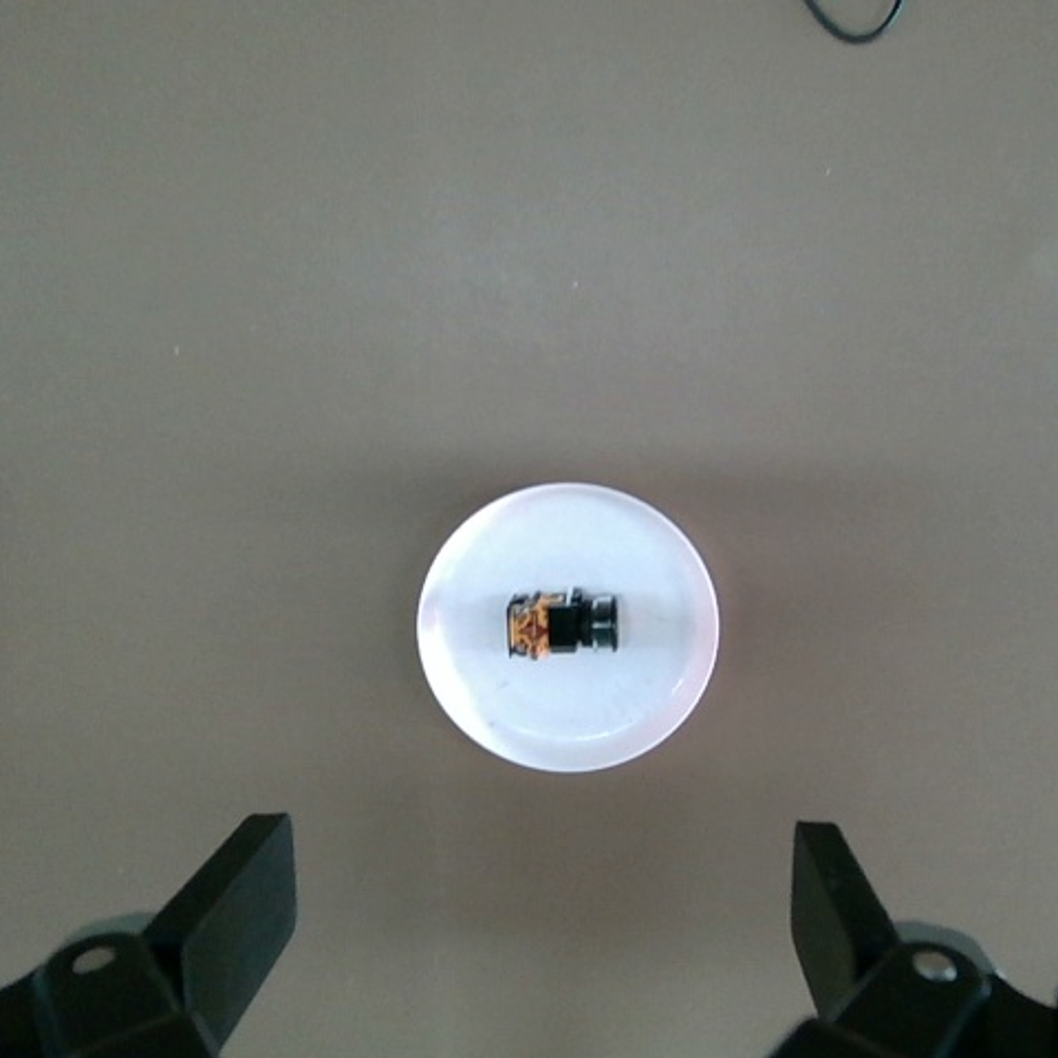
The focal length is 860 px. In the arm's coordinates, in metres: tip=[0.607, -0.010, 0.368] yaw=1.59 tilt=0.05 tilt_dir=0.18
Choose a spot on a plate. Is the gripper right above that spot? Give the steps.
Plate: at (585, 710)
Spot straight below the gripper: (578, 532)
Error right in the picture ≈ 0.002 m
Error up in the picture ≈ -0.116 m
Picture right, in the arm's axes = (cos(yaw), sin(yaw)) = (cos(1.59), sin(1.59)) = (-0.019, 1.000)
Picture up, in the arm's axes = (-sin(yaw), cos(yaw)) = (-1.000, -0.019)
Move = error right × picture right + error up × picture up = 0.002 × (-0.019, 1.000) + (-0.116) × (-1.000, -0.019) = (0.116, 0.004) m
New position = tip + move = (0.607, -0.010) + (0.116, 0.004) = (0.723, -0.006) m
Distance to move = √(0.116² + 0.004²) = 0.116 m
Lined up (within 0.02 m)? 0.116 ≥ 0.02, so no
